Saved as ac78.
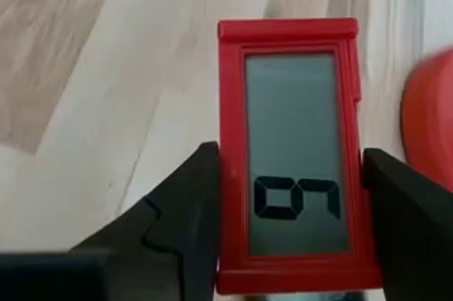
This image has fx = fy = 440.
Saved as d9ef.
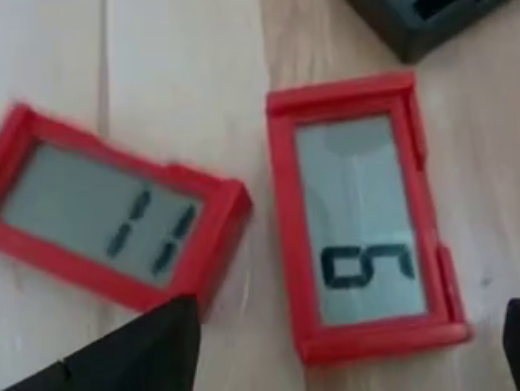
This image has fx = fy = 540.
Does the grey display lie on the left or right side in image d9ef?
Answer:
left
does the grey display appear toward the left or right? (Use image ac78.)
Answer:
right
